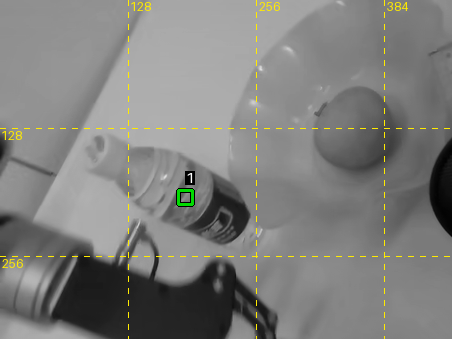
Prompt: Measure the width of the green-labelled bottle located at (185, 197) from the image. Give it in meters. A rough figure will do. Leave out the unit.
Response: 0.06

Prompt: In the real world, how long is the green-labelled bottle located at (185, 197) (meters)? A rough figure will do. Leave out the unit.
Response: 0.15

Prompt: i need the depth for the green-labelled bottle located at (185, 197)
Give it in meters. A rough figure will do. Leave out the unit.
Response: 0.39

